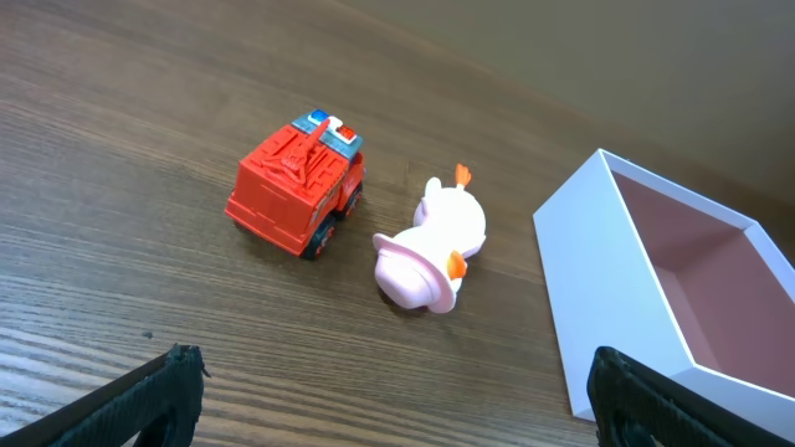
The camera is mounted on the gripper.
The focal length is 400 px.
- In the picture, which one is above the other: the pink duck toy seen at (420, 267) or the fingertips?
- The pink duck toy seen at (420, 267) appears above the fingertips in the picture.
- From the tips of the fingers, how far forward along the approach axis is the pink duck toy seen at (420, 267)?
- About 13.5 centimeters.
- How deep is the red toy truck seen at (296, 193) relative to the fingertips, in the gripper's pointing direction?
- Around 12.0 centimeters forward.
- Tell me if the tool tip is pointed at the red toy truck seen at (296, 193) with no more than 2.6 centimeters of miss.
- no
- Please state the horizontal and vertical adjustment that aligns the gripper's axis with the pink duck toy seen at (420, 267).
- It's 1.4 centimeters right and 5.7 centimeters down.
